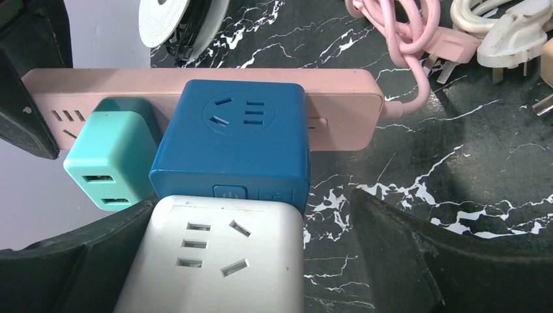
Prompt: quick one: x, y, z of the slim pink bar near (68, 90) from the camera in m? axes x right, y down, z forward.
Response: (-0.104, -0.035, 0.142)

